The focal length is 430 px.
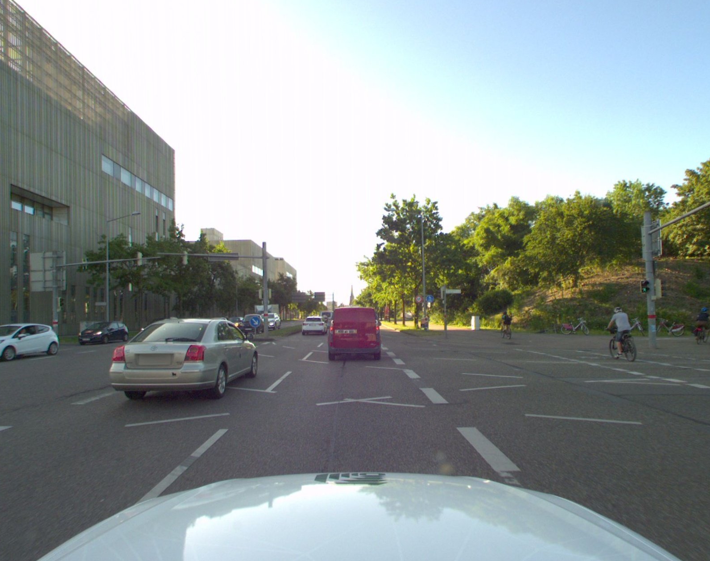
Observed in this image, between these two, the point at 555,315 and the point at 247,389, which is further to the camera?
the point at 555,315

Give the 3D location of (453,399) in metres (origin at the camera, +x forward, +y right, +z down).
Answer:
(7.29, 1.67, 2.02)

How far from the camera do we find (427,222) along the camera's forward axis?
3926 centimetres

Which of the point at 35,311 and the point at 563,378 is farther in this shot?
the point at 35,311

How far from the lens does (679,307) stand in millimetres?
30748

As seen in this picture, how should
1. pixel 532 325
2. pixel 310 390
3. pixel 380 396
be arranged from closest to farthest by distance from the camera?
pixel 380 396, pixel 310 390, pixel 532 325

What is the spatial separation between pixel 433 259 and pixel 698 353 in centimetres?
2274

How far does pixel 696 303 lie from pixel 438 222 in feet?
64.0

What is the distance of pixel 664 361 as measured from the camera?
12.9 m

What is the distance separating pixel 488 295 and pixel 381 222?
43.2ft

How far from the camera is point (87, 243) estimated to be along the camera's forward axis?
4378cm

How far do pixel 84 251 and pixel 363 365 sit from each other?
33.9 metres

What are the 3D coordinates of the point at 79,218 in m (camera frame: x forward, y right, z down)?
(42.58, -27.29, -5.95)

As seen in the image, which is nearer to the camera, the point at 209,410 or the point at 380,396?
the point at 209,410

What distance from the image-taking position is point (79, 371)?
11861 millimetres

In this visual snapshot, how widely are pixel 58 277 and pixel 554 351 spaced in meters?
29.9

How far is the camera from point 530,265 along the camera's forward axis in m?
38.3

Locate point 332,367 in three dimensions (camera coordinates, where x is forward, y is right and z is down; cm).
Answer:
(1212, -64, 244)

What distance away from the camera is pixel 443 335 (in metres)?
30.1

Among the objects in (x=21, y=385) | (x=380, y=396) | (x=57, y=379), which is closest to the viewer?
(x=380, y=396)

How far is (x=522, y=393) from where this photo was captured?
7.71 m

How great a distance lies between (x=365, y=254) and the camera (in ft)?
164

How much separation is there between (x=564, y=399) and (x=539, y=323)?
1099 inches
